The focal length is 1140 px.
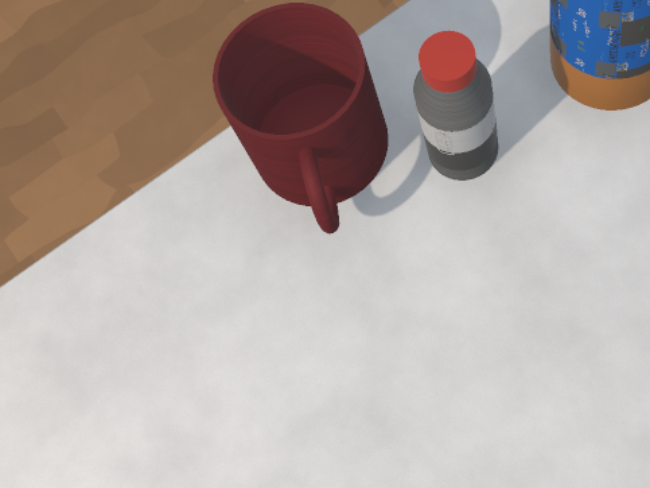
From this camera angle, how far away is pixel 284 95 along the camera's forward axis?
723 mm

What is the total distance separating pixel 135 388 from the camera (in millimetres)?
680

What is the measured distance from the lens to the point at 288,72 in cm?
70.4

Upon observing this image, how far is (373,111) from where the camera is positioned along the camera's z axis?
2.137 ft

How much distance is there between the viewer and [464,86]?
59.6cm

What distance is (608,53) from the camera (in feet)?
2.041

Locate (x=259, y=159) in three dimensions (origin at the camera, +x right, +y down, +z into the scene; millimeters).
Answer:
(-38, -48, 656)

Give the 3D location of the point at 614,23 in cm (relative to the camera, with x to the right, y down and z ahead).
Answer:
(15.4, -11.7, 59.3)

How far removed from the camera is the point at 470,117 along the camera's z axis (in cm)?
61.4

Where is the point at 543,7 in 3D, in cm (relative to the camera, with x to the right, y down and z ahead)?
(14.0, -15.2, 71.9)

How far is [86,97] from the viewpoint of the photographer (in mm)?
1479

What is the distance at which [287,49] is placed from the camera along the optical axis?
681 mm
